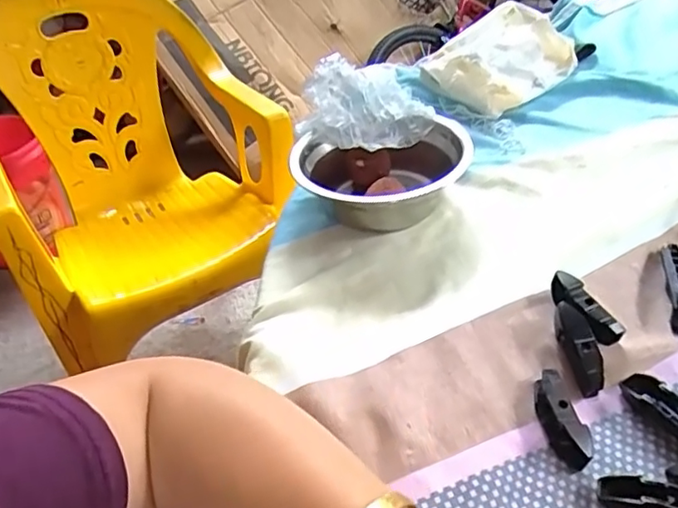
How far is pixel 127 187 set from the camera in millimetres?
1395

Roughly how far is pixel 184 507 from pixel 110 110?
49.33 inches

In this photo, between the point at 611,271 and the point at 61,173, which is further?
the point at 61,173

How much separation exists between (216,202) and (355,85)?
34.84 inches

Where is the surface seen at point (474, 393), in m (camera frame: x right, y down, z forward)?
(0.073, 0.075, 0.319)

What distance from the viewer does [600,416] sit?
0.314 metres

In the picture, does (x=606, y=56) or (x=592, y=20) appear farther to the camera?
(x=592, y=20)

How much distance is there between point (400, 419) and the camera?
30.8 cm

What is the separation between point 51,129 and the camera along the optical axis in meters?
1.321

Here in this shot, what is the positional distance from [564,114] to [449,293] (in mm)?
274

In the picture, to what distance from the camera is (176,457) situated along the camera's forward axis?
254 millimetres

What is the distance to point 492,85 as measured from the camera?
0.557m

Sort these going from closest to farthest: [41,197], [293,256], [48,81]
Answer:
[293,256] → [48,81] → [41,197]

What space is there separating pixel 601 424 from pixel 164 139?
1334mm

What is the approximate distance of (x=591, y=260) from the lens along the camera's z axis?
0.392 metres

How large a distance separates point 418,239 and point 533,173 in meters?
0.123

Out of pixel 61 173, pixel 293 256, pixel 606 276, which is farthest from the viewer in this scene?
pixel 61 173

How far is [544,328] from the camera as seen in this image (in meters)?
0.351

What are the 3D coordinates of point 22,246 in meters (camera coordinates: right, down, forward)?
(-0.540, -0.013, 0.984)

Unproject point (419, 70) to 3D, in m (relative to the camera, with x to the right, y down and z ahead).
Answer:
(0.082, -0.188, 0.611)

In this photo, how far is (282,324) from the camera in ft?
1.256

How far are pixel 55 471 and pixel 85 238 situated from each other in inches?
45.45

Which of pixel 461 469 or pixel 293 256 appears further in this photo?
pixel 293 256
